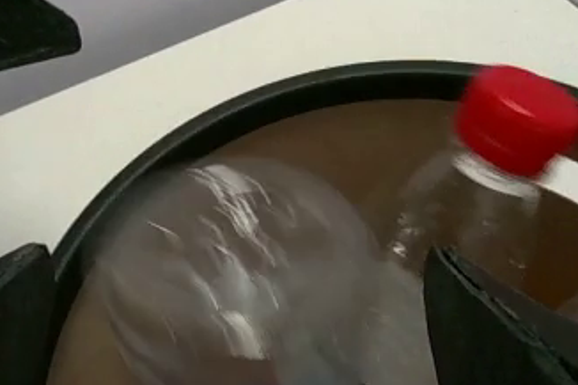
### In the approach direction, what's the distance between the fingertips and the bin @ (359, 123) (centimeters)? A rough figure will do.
about 8 centimeters

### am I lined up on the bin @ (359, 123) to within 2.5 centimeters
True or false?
false

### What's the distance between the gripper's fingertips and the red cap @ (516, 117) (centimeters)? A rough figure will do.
about 8 centimeters

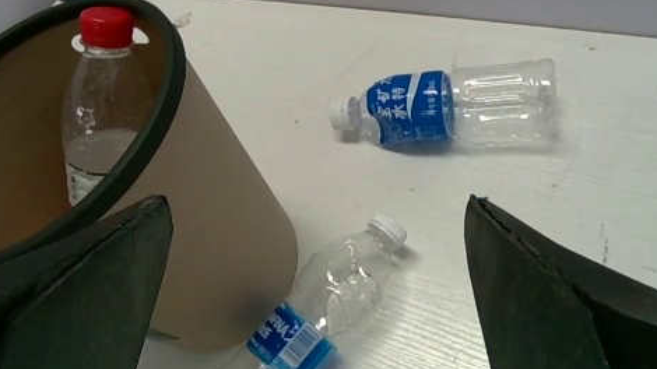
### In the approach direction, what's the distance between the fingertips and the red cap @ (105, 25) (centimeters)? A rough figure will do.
about 19 centimeters

